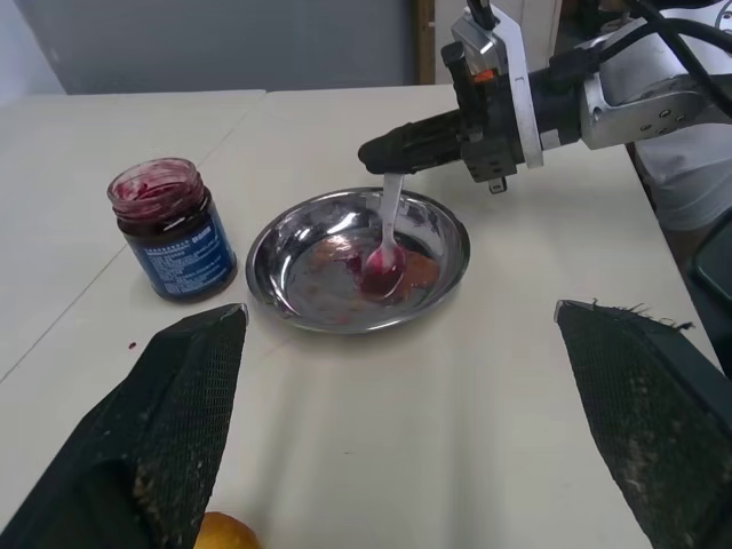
Relative to the camera, pixel (386, 358) sits at a depth of 0.25 m.
The photo places pixel (460, 216) at a depth of 0.34 m.
The camera is separated from pixel (476, 492) by 0.19 m.
The photo places pixel (595, 47) at a depth of 0.24 m.
From the viewpoint of this photo, pixel (625, 80) is 0.24 m away.
As the crow flies, pixel (460, 216) to pixel (363, 245) is 0.08 m.
Along the camera's viewing axis, pixel (363, 245) is 0.32 m out.
